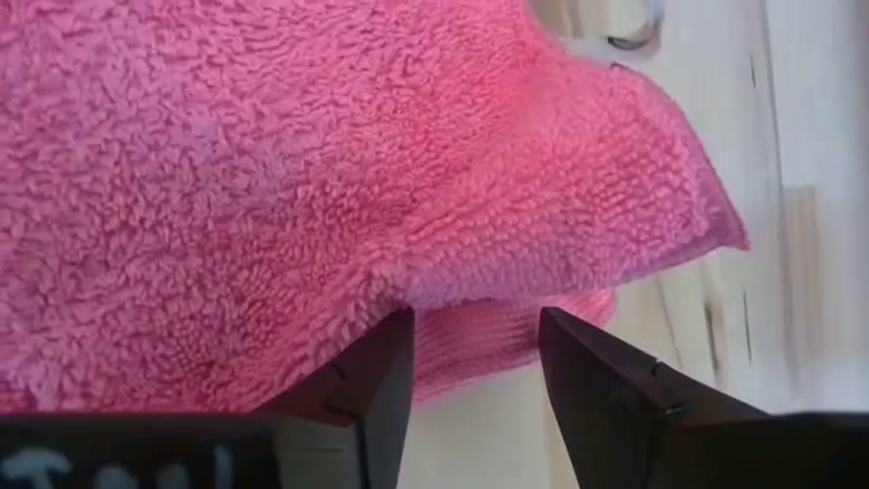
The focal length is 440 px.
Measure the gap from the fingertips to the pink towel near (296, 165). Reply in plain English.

Around 5.7 cm to the pink towel.

